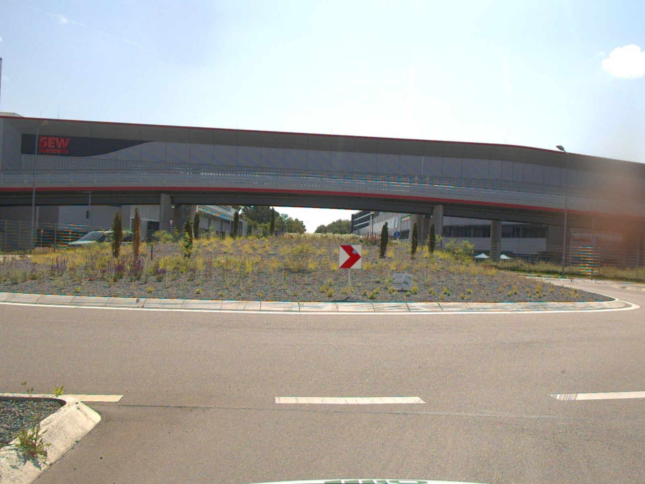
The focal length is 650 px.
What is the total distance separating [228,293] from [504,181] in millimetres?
60957

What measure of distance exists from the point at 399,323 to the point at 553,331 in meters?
2.75

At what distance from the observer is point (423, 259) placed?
24.2 metres

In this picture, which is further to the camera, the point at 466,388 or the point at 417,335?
the point at 417,335

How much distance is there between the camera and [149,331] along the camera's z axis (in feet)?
33.1

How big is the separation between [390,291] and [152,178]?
45941 millimetres

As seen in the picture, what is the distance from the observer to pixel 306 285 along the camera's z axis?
52.8ft

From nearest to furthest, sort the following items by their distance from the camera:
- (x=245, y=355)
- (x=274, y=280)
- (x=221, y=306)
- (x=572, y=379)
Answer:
(x=572, y=379) < (x=245, y=355) < (x=221, y=306) < (x=274, y=280)

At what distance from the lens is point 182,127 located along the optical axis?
225ft

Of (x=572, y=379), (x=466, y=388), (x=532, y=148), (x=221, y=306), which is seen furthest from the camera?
(x=532, y=148)

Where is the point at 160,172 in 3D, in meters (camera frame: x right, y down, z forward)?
(-17.41, -7.07, 70.34)

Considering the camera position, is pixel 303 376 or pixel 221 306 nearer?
pixel 303 376

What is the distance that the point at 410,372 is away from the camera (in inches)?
301

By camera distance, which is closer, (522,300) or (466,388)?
(466,388)

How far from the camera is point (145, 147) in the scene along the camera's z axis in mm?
70320

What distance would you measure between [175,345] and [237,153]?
206ft

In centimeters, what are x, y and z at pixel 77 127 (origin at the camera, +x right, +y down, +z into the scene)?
(-2569, -1145, 6907)

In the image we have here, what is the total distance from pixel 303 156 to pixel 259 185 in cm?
1351

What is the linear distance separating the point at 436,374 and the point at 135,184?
176ft

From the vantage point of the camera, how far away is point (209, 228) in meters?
34.6

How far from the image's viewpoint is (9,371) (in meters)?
7.24

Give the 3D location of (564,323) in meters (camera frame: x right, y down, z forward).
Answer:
(4.75, 1.52, 12.68)

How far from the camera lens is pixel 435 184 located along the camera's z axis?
70.8 meters
